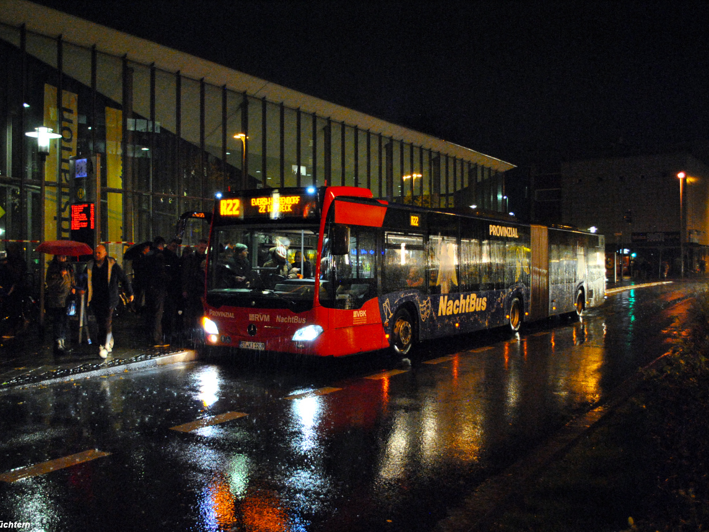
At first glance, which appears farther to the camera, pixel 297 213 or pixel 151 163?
pixel 151 163

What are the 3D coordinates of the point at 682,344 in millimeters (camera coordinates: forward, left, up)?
(5668, -2934, -698)

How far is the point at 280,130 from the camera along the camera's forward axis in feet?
90.1

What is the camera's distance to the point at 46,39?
19.2 metres

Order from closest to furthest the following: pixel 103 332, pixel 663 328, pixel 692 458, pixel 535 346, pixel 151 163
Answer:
pixel 692 458 < pixel 103 332 < pixel 535 346 < pixel 663 328 < pixel 151 163

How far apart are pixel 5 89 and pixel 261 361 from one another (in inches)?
494

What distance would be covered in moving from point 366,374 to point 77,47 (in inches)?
626

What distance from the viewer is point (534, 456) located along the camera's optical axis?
572 cm

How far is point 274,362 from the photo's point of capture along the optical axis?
11.4 metres

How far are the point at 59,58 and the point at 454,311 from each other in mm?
14783

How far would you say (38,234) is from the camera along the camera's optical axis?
1810cm

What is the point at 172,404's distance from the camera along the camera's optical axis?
25.9 ft

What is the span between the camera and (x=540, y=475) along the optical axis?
501 cm

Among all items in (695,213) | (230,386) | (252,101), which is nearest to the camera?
(230,386)

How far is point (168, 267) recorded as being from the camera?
12.6 m

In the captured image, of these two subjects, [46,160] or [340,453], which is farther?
[46,160]

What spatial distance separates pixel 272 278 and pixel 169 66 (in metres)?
15.6

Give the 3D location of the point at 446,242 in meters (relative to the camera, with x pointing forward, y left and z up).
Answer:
(13.17, -1.91, 0.49)

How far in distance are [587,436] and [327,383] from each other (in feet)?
14.2

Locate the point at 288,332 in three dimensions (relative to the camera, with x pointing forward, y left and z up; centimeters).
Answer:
(983, 103, -104)

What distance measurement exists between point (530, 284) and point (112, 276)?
1082 centimetres

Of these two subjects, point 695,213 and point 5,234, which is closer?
point 5,234

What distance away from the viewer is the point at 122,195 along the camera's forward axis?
820 inches
